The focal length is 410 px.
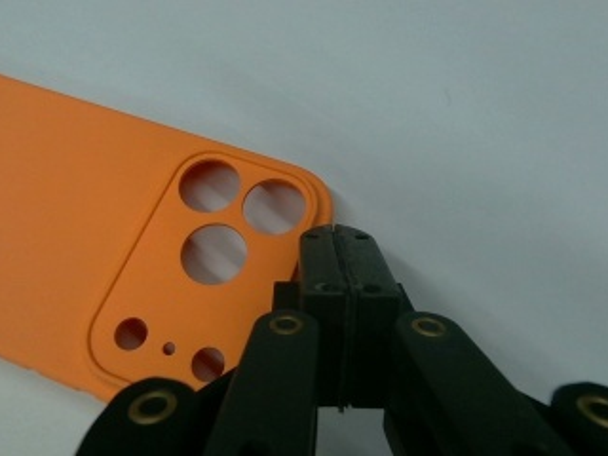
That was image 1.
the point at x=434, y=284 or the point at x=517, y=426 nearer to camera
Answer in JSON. {"value": "point at x=517, y=426"}
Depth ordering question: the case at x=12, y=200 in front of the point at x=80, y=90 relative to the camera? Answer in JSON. {"value": true}
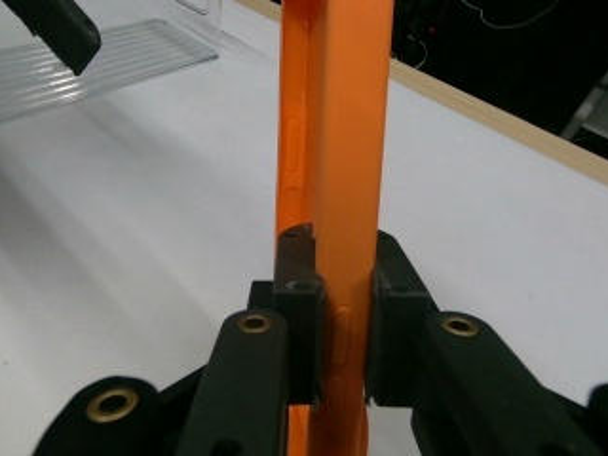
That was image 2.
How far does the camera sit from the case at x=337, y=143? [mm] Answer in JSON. {"value_mm": 70}
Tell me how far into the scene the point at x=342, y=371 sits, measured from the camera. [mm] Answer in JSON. {"value_mm": 81}
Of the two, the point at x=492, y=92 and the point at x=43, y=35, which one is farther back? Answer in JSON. {"value": "point at x=492, y=92"}
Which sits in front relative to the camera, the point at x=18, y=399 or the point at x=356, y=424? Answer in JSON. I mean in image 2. {"value": "point at x=356, y=424"}
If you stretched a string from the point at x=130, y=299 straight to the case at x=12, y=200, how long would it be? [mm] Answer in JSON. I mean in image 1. {"value_mm": 43}
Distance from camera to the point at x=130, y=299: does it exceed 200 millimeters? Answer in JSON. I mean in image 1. {"value": false}
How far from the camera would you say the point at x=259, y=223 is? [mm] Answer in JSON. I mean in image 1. {"value_mm": 110}
